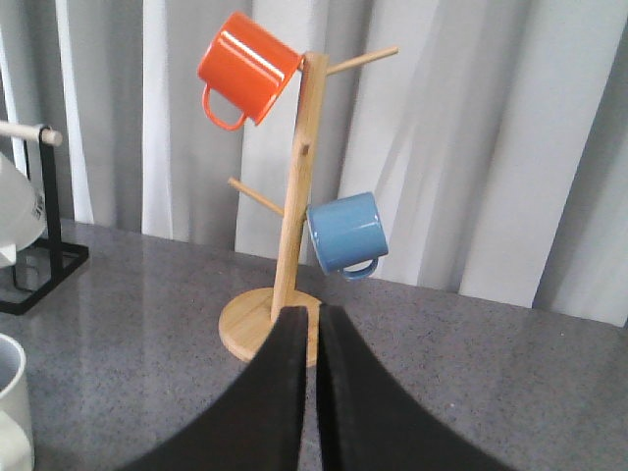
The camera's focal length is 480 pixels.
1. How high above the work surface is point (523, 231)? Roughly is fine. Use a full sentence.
Measured up from the work surface, point (523, 231) is at 108mm.
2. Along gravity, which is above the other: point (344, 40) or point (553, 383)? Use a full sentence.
The one that's higher is point (344, 40).
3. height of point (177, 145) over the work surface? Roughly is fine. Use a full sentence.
Point (177, 145) is 138mm above the work surface.
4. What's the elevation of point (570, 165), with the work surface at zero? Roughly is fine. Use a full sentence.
Relative to the work surface, the height of point (570, 165) is 201mm.
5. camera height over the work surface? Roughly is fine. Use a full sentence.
The camera is 336mm above the work surface.
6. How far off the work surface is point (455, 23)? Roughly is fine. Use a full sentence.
Relative to the work surface, the height of point (455, 23) is 330mm.
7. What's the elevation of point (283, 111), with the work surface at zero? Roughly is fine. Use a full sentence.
Point (283, 111) is 204mm above the work surface.
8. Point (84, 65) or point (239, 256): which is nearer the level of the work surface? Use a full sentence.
Of point (84, 65) and point (239, 256), point (239, 256) is lower.
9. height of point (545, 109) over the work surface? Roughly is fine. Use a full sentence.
Point (545, 109) is 257mm above the work surface.
